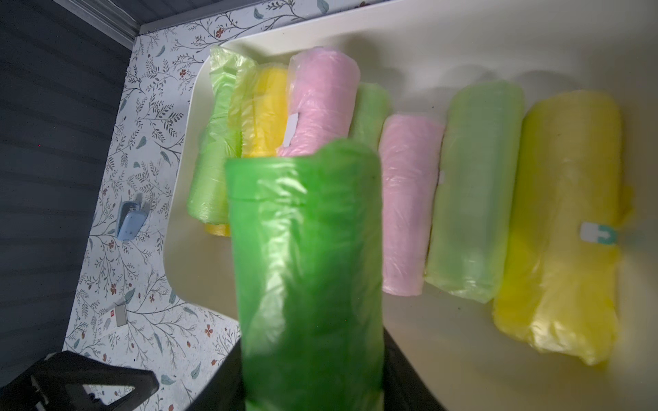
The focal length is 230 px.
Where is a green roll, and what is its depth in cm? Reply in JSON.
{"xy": [467, 253], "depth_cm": 15.7}
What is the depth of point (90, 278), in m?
0.438
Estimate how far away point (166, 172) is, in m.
0.387
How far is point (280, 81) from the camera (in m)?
0.189
